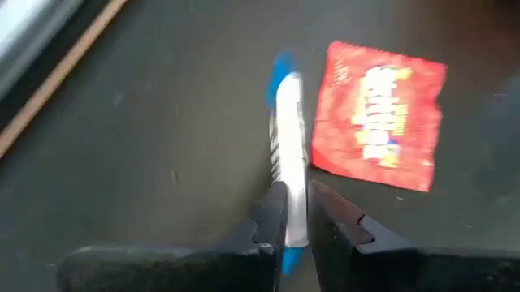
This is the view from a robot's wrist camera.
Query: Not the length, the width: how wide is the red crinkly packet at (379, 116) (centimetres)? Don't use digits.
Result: Eight centimetres.
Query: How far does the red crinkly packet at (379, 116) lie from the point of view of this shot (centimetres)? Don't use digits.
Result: Sixteen centimetres.
